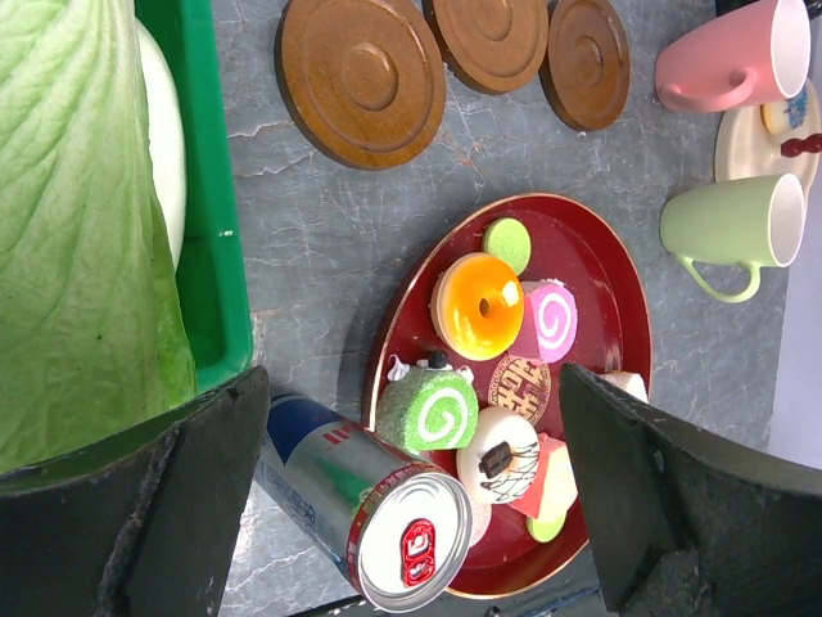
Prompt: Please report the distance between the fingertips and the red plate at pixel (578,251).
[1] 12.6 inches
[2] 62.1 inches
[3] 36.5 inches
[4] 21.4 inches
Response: 1

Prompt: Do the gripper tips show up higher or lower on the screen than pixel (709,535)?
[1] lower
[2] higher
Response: 2

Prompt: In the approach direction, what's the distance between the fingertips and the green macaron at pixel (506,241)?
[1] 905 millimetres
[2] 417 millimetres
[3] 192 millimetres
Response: 3

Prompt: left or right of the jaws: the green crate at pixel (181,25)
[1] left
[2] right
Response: 1

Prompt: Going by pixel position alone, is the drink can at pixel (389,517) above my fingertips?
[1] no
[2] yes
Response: 1

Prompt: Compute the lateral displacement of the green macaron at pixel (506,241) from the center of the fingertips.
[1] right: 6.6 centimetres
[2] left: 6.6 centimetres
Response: 1

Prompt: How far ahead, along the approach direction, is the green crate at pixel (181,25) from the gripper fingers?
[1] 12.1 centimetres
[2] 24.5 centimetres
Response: 1

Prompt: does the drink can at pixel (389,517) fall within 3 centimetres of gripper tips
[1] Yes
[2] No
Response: 2

